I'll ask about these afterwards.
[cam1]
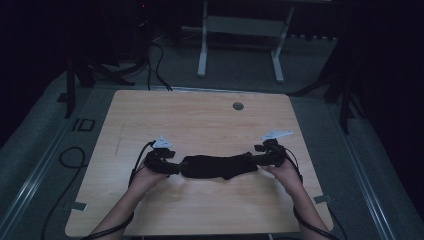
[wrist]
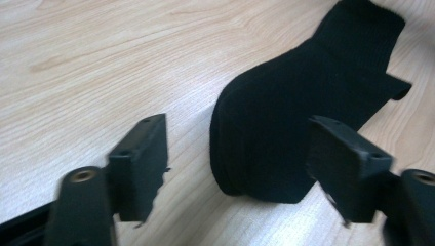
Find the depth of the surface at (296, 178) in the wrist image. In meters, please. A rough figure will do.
0.14 metres
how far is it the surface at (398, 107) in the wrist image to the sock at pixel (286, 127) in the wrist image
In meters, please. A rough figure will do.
0.13 metres
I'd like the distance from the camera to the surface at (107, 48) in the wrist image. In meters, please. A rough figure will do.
0.17 metres
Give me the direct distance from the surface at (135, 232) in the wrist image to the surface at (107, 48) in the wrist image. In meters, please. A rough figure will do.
0.13 metres
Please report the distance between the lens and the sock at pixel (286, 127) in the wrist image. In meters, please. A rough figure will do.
0.16 metres
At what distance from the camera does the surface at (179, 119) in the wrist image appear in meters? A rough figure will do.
0.15 metres
